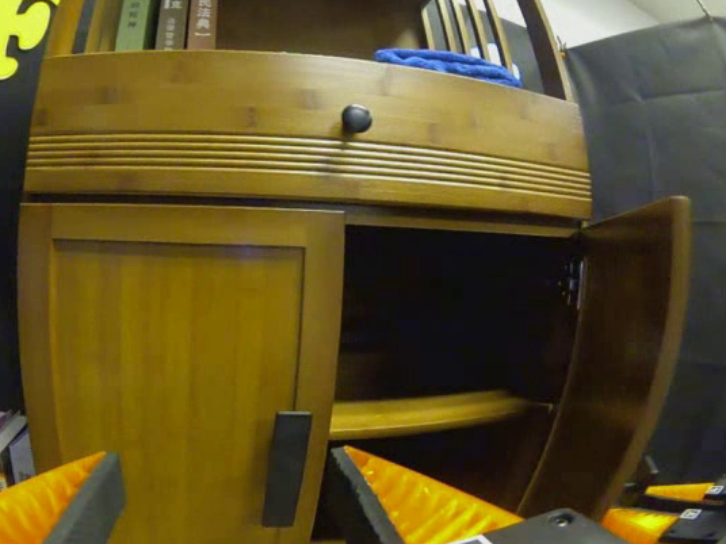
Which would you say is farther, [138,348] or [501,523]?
[138,348]

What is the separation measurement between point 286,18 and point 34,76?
532 mm

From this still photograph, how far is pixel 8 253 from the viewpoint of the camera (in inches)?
23.80

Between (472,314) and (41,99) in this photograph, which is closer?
(41,99)

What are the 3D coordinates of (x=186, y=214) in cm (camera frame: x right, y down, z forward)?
(-13.9, -5.2, 31.9)

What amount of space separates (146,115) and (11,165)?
0.553m

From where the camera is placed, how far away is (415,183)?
1.227ft

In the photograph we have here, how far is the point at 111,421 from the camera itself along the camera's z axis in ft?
1.034

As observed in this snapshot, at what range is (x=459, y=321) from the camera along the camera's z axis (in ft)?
2.300

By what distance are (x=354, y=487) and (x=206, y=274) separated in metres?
0.254

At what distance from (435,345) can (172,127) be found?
22.85 inches

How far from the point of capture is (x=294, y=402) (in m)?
0.364

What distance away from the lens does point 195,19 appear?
0.510m

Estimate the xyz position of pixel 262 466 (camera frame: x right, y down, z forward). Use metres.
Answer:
(-0.080, 0.207, 0.361)

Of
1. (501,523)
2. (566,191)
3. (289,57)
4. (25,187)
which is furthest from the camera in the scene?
(566,191)

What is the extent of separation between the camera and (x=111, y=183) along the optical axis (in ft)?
0.976

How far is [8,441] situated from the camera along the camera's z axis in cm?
41.0

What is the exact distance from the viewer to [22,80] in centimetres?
57.5

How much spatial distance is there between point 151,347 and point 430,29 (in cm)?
86.8

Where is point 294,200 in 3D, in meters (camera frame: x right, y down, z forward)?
(-0.055, -0.067, 0.352)

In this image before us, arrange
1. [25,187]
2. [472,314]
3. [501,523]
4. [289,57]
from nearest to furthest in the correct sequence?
[501,523], [25,187], [289,57], [472,314]

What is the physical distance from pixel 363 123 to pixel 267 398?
0.275 metres
